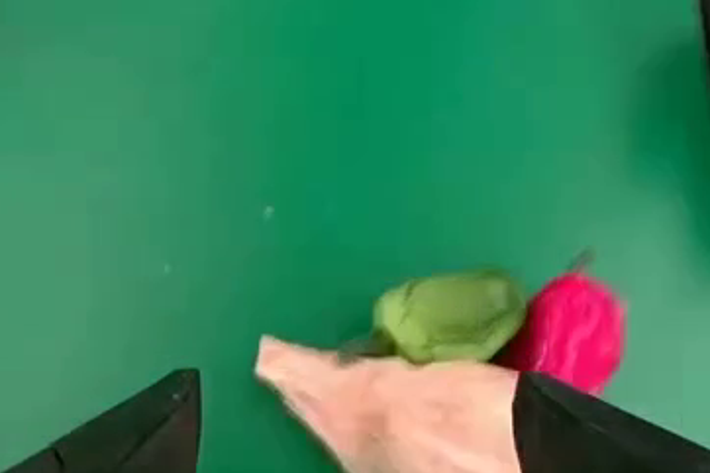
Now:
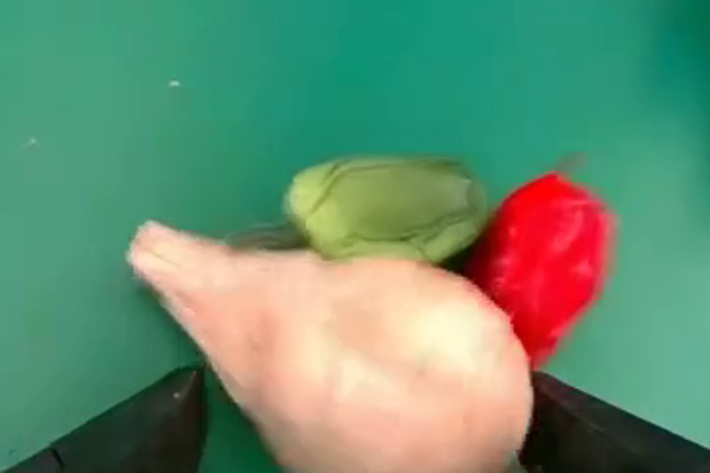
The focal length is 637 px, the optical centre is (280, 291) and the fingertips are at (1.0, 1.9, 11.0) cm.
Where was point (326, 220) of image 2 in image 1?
[410, 331]
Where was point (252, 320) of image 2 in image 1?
[360, 416]
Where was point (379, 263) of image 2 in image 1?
[458, 367]
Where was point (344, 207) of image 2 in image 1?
[422, 319]
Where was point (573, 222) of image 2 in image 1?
[594, 313]
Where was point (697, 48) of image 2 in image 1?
[675, 137]
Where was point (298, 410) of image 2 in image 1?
out of view
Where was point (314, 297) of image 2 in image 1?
[407, 396]
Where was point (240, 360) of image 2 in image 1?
[359, 447]
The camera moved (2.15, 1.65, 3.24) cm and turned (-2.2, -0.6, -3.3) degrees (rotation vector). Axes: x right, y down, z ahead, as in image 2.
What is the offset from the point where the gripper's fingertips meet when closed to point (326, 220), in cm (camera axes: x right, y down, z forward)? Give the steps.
Match in image 1: (410, 331)
Lens distortion: small
With the camera's turn undone = (410, 331) rotated by (2.2, 0.6, 3.3) degrees = (415, 314)
Parallax in y = 314 - 220 = 94 px
Pixels from centre = 314 - 291 = 23 px
Depth = (focal length * move down - pixels from centre * move ahead) / parallax = (637 * 1.65 - 23 * 3.24) / 94 = (1051.05 - 74.52) / 94 = 976.53 / 94 = 10.4 cm
Right of the camera = (x - centre x) * depth / focal length = (326 - 280) * 10.4 / 637 = 0.8 cm
Down from the camera = (y - centre y) * depth / focal length = (220 - 291) * 10.4 / 637 = -1.2 cm
From the fingertips = (right, down, depth) - fingertips = (0.8, -1.2, 10.4) - (1.0, 1.9, 11.0) = (-0.2, -3.1, -0.6) cm
If I closed now, would that point be between the fingertips? no
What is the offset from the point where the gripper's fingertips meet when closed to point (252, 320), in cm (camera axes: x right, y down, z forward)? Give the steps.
Match in image 1: (360, 416)
Lens distortion: small
With the camera's turn undone = (360, 416) rotated by (2.2, 0.6, 3.3) degrees = (360, 395)
Parallax in x = 360 - 252 = 108 px
Pixels from centre = 360 - 280 = 80 px
Depth = (focal length * move right - pixels from centre * move ahead) / parallax = (637 * 2.15 - 80 * 3.24) / 108 = (1369.55 - 259.2) / 108 = 1110.35 / 108 = 10.3 cm
Right of the camera = (x - centre x) * depth / focal length = (252 - 280) * 10.3 / 637 = -0.5 cm
Down from the camera = (y - centre y) * depth / focal length = (320 - 291) * 10.3 / 637 = 0.5 cm
From the fingertips = (right, down, depth) - fingertips = (-0.5, 0.5, 10.3) - (1.0, 1.9, 11.0) = (-1.5, -1.4, -0.7) cm
If I closed now, would that point be between the fingertips? maybe
